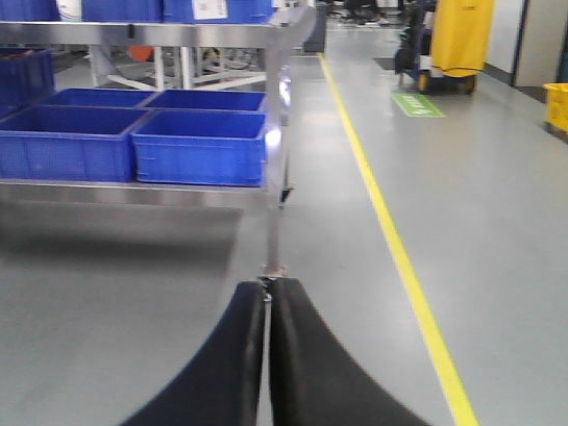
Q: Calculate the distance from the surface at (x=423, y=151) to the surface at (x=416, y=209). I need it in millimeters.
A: 840mm
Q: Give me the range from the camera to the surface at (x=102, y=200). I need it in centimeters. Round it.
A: 162cm
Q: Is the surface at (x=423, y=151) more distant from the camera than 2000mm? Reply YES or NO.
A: YES
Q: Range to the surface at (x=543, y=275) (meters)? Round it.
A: 1.96m
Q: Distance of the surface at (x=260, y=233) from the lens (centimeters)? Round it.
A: 219cm
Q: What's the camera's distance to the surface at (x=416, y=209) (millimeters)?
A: 2423mm
